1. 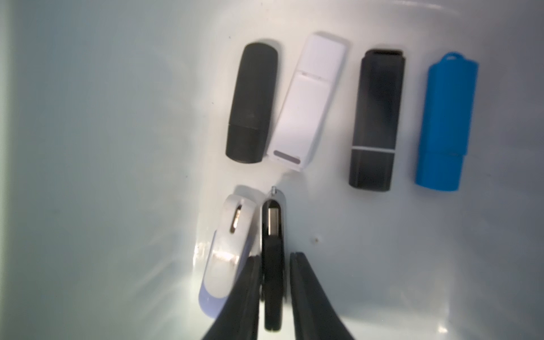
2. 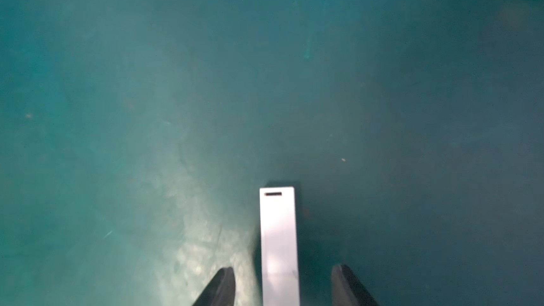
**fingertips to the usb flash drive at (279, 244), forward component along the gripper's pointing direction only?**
roughly 14 millimeters

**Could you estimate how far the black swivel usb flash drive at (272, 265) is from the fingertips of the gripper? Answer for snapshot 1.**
roughly 11 millimeters

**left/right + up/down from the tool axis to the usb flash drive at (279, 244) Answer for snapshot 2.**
0 millimeters right, 9 millimeters up

